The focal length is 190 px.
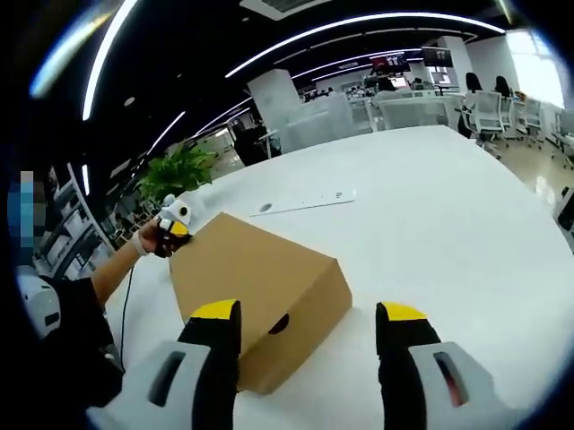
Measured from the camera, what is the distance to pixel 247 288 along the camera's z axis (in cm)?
16.9

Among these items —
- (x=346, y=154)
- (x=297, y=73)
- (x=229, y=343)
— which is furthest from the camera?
(x=297, y=73)

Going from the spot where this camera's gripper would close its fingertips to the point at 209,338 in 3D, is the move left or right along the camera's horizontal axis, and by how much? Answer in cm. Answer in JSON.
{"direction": "left", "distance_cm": 5.1}

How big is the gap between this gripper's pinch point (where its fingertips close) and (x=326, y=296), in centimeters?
3.6

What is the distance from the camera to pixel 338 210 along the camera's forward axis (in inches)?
15.39

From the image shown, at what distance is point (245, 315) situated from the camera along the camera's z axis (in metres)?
0.142

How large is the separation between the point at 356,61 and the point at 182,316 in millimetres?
6329

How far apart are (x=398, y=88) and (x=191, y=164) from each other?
3331mm

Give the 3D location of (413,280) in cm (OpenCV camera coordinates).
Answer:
(14.3, 7.8, 20.1)

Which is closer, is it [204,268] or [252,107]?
[204,268]

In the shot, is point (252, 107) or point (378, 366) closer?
point (378, 366)

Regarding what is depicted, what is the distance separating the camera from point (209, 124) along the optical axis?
4.832 m

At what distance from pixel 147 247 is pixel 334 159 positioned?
645 millimetres

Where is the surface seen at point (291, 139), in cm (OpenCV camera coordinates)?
(-4.9, -48.1, 105.9)

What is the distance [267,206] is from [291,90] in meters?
5.579

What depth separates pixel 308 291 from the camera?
5.66 inches

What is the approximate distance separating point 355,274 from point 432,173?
0.329 meters

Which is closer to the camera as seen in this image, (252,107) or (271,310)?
(271,310)

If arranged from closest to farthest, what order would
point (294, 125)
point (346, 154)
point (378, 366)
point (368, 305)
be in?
point (378, 366)
point (368, 305)
point (346, 154)
point (294, 125)

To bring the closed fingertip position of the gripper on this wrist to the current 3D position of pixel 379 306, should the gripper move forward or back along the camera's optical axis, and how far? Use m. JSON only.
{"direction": "back", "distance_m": 0.030}

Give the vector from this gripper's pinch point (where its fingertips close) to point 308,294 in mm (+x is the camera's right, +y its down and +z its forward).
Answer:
(-5, 4, 15)

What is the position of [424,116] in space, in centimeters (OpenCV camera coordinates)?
(63.6, -53.2, 70.4)

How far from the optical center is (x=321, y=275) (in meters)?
0.152

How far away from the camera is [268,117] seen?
5024mm

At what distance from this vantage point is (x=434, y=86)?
2172mm

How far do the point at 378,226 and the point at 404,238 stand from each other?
0.057m

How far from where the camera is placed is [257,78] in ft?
14.324
